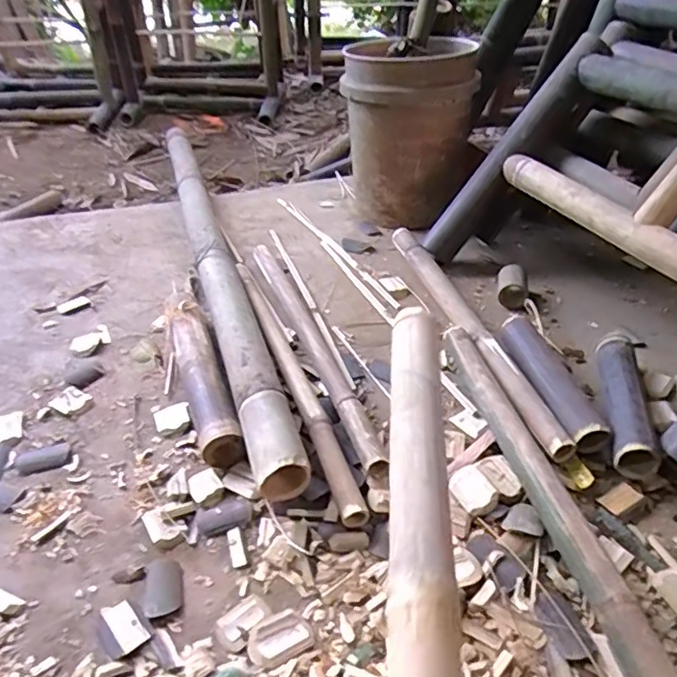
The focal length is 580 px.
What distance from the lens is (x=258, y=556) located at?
692 millimetres

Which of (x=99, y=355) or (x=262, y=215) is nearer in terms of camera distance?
(x=99, y=355)

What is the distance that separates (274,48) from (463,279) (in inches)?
72.24

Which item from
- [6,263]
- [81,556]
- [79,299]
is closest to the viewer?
[81,556]

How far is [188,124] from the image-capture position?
2496 millimetres

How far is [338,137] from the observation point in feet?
7.634

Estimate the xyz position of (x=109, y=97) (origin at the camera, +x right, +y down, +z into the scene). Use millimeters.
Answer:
(-1014, -1064, 2576)

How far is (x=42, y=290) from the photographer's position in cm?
116.6

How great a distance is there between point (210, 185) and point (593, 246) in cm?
131.5

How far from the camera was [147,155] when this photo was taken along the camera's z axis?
7.313ft

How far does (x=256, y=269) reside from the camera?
4.063 feet

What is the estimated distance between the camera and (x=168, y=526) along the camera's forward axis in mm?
722

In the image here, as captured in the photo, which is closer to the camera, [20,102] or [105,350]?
[105,350]

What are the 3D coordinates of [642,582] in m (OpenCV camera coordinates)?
(0.339, 0.272, 0.650)

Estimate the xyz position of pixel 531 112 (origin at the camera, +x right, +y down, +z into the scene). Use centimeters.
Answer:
(36.4, -42.6, 109.7)

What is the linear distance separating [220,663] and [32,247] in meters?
1.065

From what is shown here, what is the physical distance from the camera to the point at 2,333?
1.045 metres

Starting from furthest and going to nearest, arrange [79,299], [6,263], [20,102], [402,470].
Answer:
[20,102]
[6,263]
[79,299]
[402,470]

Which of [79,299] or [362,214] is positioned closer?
[79,299]

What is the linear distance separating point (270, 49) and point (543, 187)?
1.876 metres

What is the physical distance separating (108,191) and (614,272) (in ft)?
5.387

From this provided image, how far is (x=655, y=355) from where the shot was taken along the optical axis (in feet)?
3.152

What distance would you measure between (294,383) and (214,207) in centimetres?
79.2
